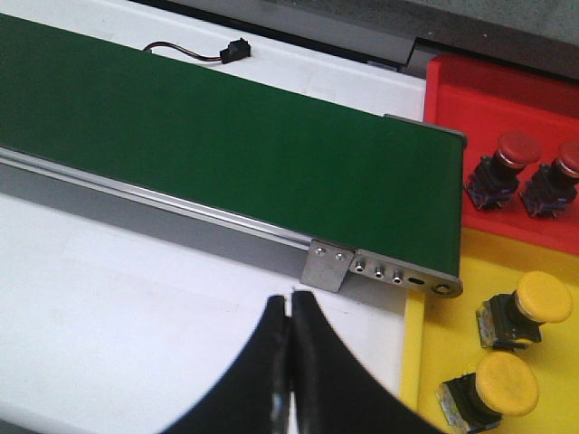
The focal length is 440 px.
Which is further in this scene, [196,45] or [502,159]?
[196,45]

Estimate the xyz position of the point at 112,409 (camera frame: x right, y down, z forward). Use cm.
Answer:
(-12.5, 14.1, 31.2)

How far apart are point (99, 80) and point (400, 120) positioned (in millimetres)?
272

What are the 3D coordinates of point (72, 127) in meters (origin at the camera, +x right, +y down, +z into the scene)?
(-0.178, -0.065, 0.362)

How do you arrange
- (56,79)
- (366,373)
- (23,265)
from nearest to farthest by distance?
(366,373) < (23,265) < (56,79)

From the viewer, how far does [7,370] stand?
1.045 ft

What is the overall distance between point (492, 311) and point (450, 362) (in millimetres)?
52

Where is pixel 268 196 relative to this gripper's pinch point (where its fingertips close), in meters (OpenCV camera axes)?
(-0.020, -0.040, 0.227)

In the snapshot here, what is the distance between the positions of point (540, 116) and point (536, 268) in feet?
0.745

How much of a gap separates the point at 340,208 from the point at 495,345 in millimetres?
164

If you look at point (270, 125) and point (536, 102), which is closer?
point (270, 125)

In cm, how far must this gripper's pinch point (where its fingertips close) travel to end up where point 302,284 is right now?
26.9

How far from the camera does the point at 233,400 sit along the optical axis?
0.070m

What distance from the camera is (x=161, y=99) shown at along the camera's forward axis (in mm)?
392

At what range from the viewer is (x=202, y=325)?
1.159 ft

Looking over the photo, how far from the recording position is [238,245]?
39.9 centimetres

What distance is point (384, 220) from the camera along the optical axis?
0.342m

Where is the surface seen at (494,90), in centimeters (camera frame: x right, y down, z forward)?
(24.5, -14.2, 54.1)

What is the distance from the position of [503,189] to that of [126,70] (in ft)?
1.199

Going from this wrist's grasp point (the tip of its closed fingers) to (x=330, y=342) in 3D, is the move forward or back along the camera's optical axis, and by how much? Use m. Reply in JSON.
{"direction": "back", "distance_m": 0.030}

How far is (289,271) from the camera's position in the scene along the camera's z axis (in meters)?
0.390

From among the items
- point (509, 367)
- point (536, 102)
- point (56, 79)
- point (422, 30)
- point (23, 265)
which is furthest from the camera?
point (536, 102)

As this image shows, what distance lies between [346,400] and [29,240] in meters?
0.387

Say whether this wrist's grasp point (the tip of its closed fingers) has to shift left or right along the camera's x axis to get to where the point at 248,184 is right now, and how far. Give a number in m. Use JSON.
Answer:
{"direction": "left", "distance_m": 0.035}

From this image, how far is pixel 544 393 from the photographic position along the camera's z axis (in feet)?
1.135

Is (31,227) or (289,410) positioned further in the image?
(31,227)

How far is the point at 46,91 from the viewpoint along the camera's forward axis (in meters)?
0.379
